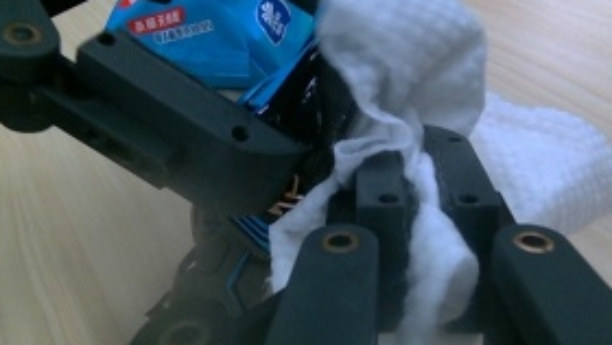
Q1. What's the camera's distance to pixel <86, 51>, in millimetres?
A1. 78 millimetres

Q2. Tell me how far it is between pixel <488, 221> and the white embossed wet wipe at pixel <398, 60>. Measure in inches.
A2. 1.4 inches

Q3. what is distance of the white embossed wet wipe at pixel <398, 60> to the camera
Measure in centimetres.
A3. 9.2 centimetres

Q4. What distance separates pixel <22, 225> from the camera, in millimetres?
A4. 297 millimetres

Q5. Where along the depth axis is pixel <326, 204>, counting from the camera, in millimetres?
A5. 94 millimetres

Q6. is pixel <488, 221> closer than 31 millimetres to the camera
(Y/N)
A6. N

